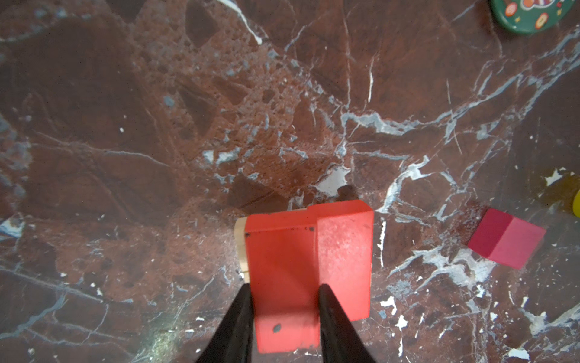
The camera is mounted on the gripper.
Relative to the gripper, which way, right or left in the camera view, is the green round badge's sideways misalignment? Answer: Right
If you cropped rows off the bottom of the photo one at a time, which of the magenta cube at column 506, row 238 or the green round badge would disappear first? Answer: The magenta cube
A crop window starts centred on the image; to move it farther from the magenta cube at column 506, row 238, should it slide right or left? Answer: Left
